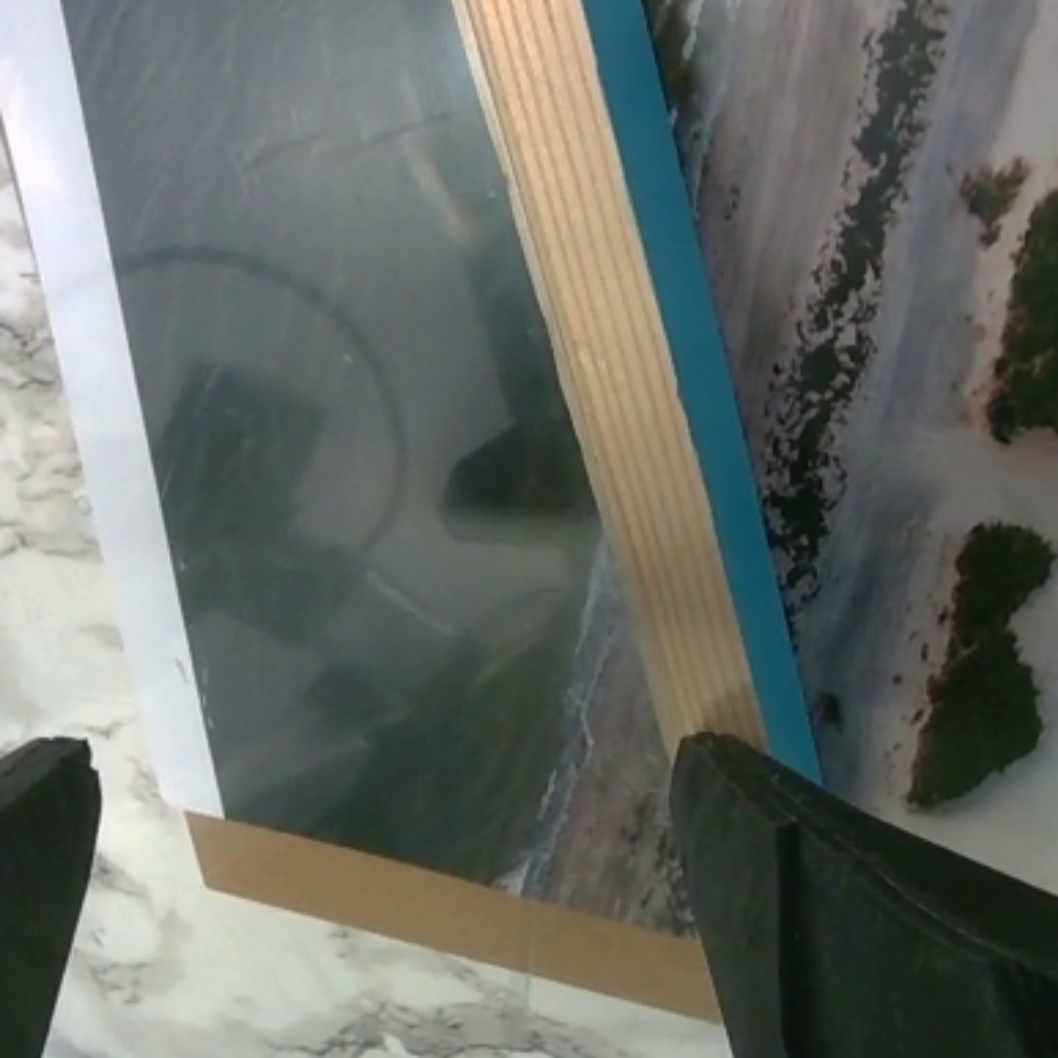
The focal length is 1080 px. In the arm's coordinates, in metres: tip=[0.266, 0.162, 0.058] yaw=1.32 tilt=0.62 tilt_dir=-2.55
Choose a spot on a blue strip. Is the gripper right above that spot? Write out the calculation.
Blue strip: at (692, 360)
Where the gripper would land: (501, 642)
Offset right in the image: about 0.029 m
Offset up in the image: about 0.051 m
Image right, in the arm's axes = (cos(yaw), sin(yaw)) = (cos(1.32), sin(1.32)) = (0.248, 0.969)
Image up, in the arm's axes = (-sin(yaw), cos(yaw)) = (-0.969, 0.248)
Move = offset right * image right + offset up * image up = 0.029 * (0.248, 0.969) + 0.051 * (-0.969, 0.248) = (-0.042, 0.041) m
Target = tip + move = (0.266, 0.162) + (-0.042, 0.041) = (0.224, 0.203) m
Distance to move = sqrt((-0.042)^2 + 0.041^2) = 0.059 m
Lined up (within 0.02 m)? 0.059 >= 0.02, so no
